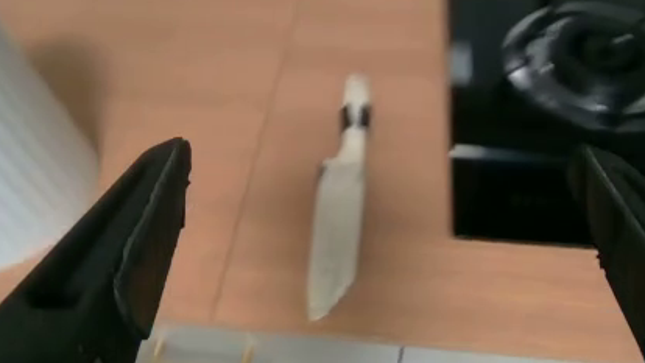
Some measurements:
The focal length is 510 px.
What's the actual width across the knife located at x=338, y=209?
Approximately 4.3 centimetres.
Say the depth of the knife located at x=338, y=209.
Approximately 45.5 centimetres.
